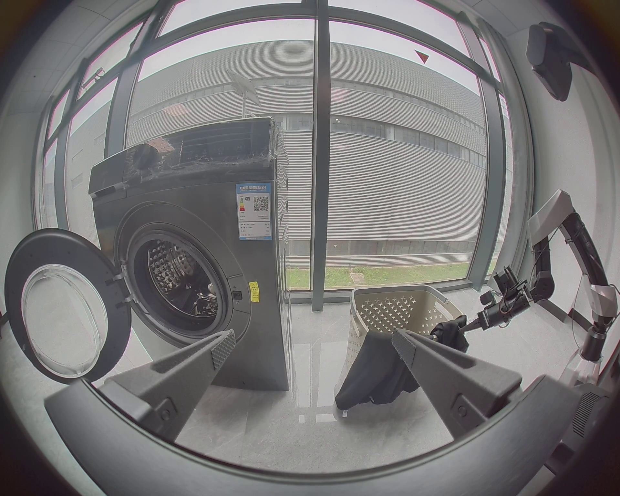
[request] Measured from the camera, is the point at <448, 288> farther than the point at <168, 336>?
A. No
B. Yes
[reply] B.
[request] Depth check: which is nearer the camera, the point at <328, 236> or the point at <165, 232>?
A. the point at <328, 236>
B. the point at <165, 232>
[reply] B.
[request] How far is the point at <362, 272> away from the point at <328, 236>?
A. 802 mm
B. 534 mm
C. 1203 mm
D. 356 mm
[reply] D.
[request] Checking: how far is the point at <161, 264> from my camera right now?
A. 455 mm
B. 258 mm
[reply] A.
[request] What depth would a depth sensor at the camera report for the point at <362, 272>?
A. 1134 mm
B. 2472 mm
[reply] A.
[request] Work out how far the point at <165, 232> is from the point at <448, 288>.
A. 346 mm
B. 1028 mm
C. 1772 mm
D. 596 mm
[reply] C.
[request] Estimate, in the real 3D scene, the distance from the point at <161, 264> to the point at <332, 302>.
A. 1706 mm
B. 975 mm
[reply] B.
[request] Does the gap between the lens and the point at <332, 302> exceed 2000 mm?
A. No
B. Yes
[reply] A.
